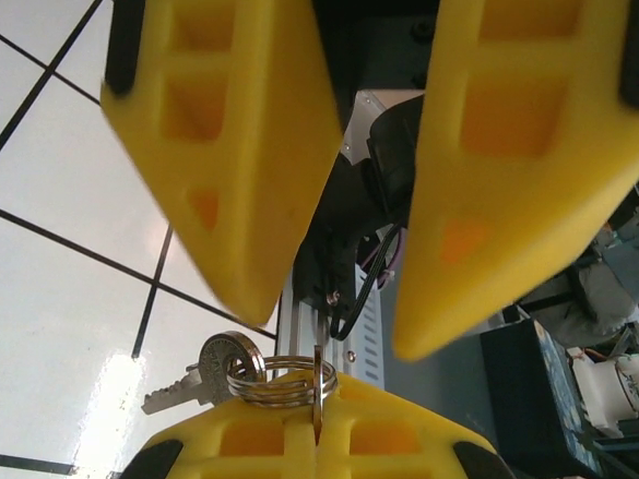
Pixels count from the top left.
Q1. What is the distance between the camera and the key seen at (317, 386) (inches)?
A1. 2.9 in.

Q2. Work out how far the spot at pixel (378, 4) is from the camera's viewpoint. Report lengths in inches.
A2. 3.7 in.

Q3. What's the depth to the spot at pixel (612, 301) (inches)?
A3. 104.8 in.

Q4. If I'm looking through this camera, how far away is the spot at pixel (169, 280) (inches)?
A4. 10.2 in.

